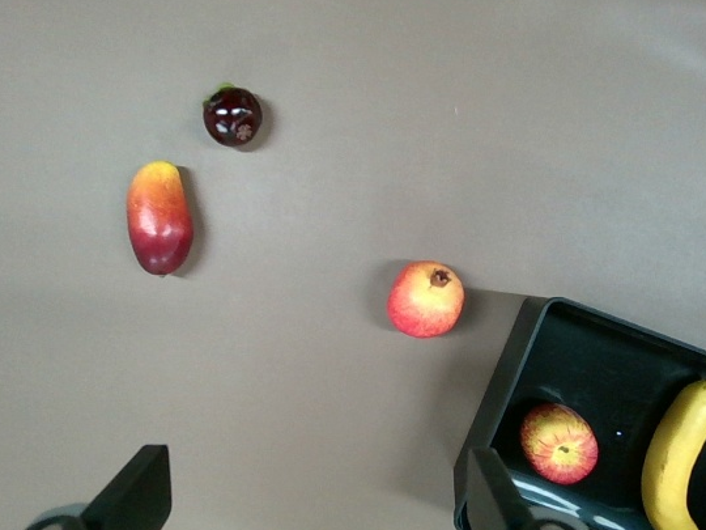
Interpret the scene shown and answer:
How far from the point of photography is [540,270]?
0.55 m

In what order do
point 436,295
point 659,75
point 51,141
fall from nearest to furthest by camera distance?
point 436,295 < point 659,75 < point 51,141

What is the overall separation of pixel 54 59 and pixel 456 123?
0.46 metres

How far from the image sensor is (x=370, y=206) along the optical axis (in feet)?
1.84

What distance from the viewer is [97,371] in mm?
604

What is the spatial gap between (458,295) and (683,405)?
0.866ft

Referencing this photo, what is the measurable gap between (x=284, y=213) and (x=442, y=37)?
0.830 ft

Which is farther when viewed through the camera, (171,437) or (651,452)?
(171,437)

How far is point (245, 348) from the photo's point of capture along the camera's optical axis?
0.58m

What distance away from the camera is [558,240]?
1.784ft

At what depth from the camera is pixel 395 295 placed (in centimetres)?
50.4

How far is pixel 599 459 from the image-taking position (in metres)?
0.55

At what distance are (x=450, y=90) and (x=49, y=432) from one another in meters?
0.62

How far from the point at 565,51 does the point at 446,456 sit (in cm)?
45.6

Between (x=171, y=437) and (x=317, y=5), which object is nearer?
(x=317, y=5)

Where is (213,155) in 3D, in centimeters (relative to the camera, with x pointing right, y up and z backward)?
(-15.7, 12.3, -57.3)

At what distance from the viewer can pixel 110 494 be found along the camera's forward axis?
11.7 cm

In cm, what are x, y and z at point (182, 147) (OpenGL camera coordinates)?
(-19.3, 13.3, -57.6)

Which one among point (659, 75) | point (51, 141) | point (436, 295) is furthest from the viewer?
point (51, 141)

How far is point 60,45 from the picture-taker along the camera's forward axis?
22.80 inches

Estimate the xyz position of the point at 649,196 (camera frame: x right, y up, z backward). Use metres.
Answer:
(0.311, 0.071, -0.532)

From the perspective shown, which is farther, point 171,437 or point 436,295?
point 171,437

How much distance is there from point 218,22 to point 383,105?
0.20 metres
